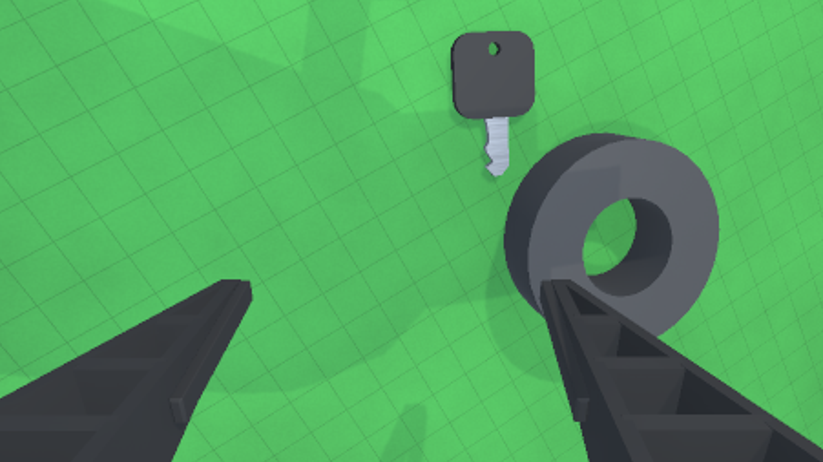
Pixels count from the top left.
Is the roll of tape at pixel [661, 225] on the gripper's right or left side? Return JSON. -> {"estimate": "right"}
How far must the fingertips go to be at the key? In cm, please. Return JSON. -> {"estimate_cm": 7.2}
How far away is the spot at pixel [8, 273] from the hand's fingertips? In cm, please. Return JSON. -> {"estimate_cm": 10.4}
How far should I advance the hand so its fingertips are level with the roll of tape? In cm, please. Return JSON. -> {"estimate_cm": 5.2}
